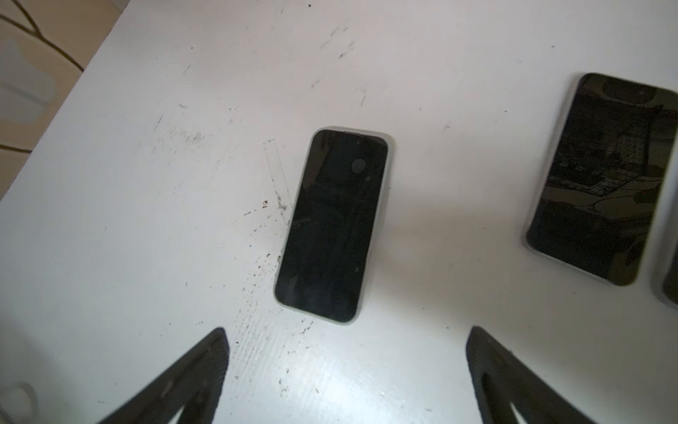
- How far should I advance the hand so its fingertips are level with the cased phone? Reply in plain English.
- Moving straight along its axis, the tool tip reaches the level of the cased phone after 11.1 cm.
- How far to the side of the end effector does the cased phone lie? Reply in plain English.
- The horizontal offset in the image from the tool tip to the cased phone is 0.9 cm left.
